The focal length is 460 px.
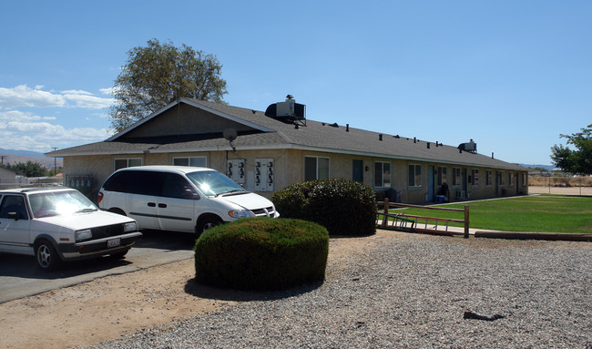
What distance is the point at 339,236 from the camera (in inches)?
471

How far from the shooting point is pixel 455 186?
29.7 meters

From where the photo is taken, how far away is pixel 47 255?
8008mm

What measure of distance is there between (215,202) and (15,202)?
3.86m

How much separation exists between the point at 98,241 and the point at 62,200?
1.54 m

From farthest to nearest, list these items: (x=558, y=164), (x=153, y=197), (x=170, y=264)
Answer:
(x=558, y=164), (x=153, y=197), (x=170, y=264)

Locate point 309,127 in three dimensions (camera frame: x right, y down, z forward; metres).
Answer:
(0.65, -2.33, 22.56)

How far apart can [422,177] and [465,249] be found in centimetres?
1568

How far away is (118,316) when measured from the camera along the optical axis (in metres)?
5.59

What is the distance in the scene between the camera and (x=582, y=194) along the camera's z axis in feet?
140

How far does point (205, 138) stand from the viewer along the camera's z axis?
1953 cm

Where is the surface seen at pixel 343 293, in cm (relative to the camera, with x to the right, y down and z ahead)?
(68, 169, 647)

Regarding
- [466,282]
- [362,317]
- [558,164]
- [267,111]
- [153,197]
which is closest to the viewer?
[362,317]

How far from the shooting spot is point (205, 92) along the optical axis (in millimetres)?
44812

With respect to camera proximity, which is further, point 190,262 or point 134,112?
point 134,112

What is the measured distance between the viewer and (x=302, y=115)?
22750 mm

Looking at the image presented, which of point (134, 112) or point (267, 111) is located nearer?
point (267, 111)

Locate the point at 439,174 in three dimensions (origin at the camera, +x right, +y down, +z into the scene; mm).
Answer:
(8644, 0, 27609)

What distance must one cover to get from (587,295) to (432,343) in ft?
10.3

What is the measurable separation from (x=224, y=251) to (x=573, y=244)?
8739mm

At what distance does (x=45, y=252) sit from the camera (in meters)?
8.05

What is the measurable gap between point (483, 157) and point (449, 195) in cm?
1494

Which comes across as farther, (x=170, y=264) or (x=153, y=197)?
(x=153, y=197)
